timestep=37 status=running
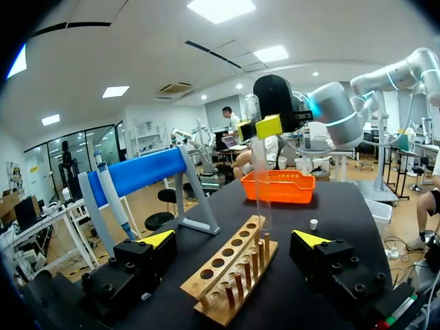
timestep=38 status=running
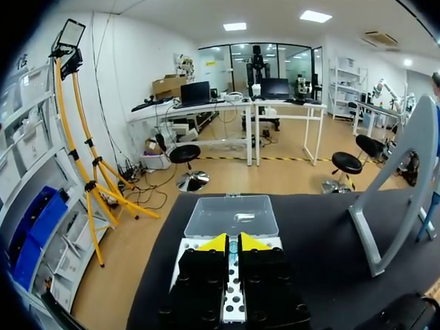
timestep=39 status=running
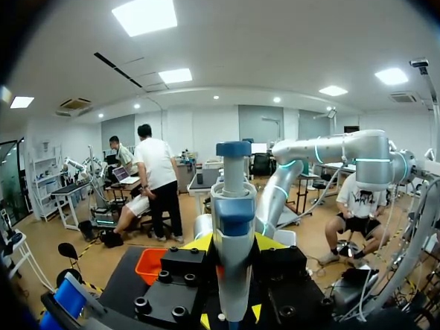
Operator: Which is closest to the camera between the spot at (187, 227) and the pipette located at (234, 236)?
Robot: the pipette located at (234, 236)
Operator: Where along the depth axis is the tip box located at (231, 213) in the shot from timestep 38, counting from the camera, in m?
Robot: roughly 0.28 meters
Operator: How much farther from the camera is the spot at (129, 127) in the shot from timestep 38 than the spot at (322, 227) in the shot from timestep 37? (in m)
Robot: 1.66 meters
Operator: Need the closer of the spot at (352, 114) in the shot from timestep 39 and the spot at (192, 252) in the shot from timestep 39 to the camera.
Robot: the spot at (192, 252) in the shot from timestep 39
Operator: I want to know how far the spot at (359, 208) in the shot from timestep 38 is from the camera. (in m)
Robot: roughly 0.22 meters
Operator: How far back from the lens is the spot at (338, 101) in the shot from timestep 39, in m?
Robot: roughly 3.66 meters
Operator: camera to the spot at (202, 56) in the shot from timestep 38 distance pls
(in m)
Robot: roughly 4.60 meters
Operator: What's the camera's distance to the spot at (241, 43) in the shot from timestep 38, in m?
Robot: roughly 4.15 meters
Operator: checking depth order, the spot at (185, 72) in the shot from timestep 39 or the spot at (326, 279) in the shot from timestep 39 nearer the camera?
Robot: the spot at (326, 279) in the shot from timestep 39
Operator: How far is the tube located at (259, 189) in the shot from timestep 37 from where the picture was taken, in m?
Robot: roughly 0.21 meters
